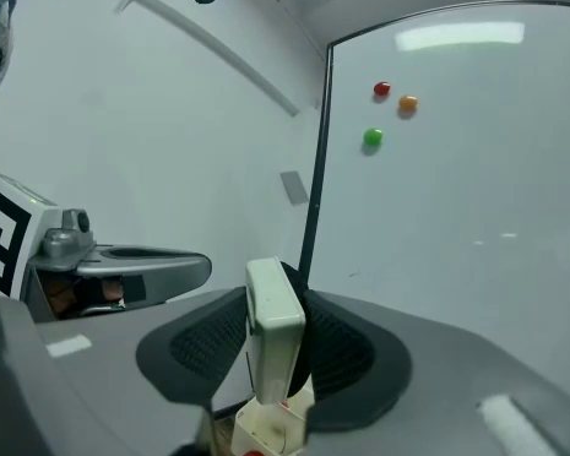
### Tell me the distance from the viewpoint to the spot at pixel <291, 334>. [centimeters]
9.6

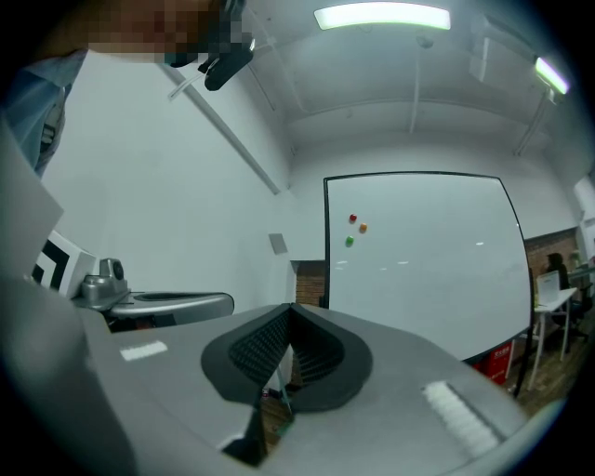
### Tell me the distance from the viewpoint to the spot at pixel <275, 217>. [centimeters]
140.5

